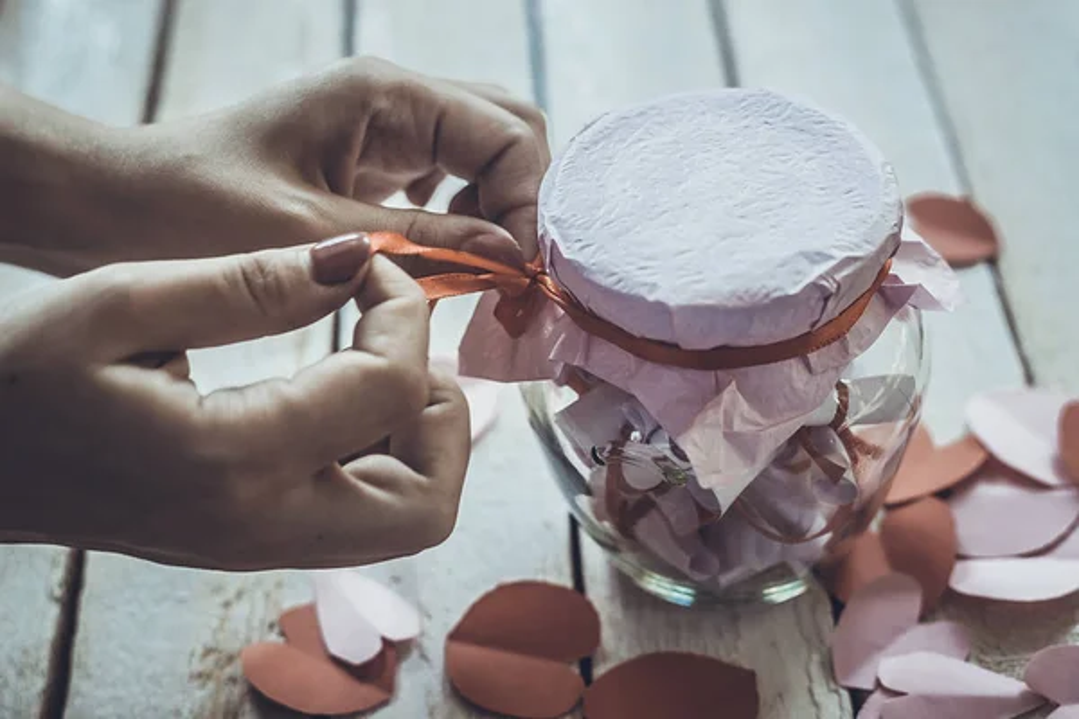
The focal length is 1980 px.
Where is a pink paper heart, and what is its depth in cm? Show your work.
Position in the image: (873, 628)
Edge pixels: (838, 682), (907, 576)
Size in pixels = √((907 - 838)² + (682 - 576)²) = 126 px
True size ≈ 3.3 cm
Distance from the camera = focal length × true size / size in pixels = 1980 × 3.3 / 126 = 51.9 cm
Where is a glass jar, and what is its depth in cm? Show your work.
Position in the image: (720, 338)
Edge pixels: (720, 90), (720, 597)
Size in pixels = 597 - 90 = 507 px
True size ≈ 11.5 cm
Distance from the camera = focal length × true size / size in pixels = 1980 × 11.5 / 507 = 44.9 cm
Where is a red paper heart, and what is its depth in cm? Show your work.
Position in the image: (921, 545)
Edge pixels: (912, 504), (936, 604)
Size in pixels = √((936 - 912)² + (604 - 504)²) = 103 px
True size ≈ 2.7 cm
Distance from the camera = focal length × true size / size in pixels = 1980 × 2.7 / 103 = 51.9 cm
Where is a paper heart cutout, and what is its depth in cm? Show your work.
Position in the image: (315, 646)
Edge pixels: (279, 617), (394, 678)
Size in pixels = √((394 - 279)² + (678 - 617)²) = 130 px
True size ≈ 3.4 cm
Distance from the camera = focal length × true size / size in pixels = 1980 × 3.4 / 130 = 51.8 cm
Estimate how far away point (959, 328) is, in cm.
58.0
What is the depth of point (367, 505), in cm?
42.1
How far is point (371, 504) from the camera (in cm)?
42.1
